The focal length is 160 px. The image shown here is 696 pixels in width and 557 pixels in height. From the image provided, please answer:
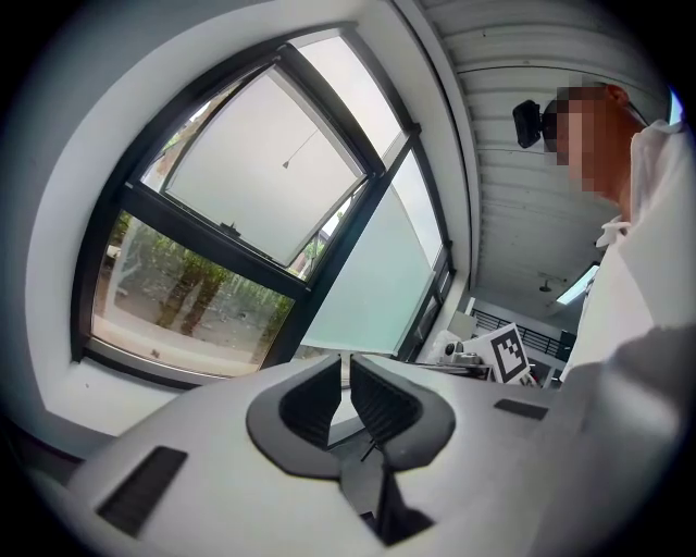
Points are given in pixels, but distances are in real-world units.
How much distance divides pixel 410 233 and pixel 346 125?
106.4 cm

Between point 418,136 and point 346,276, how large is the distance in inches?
48.54

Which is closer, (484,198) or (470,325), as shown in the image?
(484,198)

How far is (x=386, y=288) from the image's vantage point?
141.7 cm

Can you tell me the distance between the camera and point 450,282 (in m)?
2.796

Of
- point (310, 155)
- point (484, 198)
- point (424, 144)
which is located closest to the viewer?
point (310, 155)

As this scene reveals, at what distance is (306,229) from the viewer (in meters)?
0.963

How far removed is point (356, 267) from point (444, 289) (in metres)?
2.291

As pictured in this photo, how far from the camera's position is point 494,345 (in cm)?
13.4

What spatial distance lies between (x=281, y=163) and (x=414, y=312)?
2087 mm

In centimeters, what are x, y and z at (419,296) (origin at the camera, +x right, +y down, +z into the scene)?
(94.6, 26.0, 203.4)

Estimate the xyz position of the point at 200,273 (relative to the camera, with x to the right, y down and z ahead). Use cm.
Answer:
(-66.7, -1.4, 60.6)

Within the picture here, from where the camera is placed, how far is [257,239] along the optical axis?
847 mm

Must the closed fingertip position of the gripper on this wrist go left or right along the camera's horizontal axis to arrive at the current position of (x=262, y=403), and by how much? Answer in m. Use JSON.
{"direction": "left", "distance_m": 0.039}

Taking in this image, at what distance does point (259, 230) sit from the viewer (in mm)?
828

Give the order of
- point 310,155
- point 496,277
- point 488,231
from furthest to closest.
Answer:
point 496,277 > point 488,231 > point 310,155

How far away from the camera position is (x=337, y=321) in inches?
43.32

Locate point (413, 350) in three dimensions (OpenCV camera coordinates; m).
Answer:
(1.106, 1.228, 2.468)

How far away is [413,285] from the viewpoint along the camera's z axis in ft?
5.956

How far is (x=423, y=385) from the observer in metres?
0.061

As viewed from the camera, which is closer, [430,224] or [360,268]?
[360,268]

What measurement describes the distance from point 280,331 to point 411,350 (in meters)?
2.213

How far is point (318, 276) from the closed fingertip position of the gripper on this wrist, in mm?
711

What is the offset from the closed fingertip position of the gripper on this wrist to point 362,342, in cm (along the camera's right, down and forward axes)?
(13.4, 53.1, 128.9)

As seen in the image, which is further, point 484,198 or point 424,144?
point 484,198

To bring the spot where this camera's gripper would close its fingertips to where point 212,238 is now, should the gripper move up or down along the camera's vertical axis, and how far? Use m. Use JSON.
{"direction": "up", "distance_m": 0.181}

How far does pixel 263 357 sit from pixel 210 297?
17.73 inches
